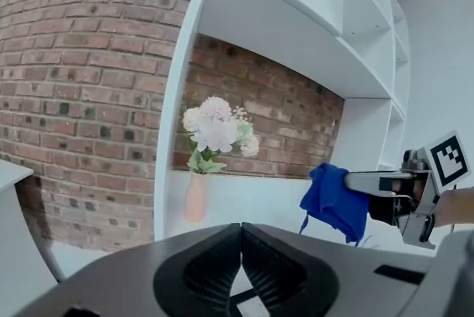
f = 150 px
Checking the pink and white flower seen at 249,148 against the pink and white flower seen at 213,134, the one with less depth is the pink and white flower seen at 213,134.
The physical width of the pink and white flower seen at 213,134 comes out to sixty-six millimetres.
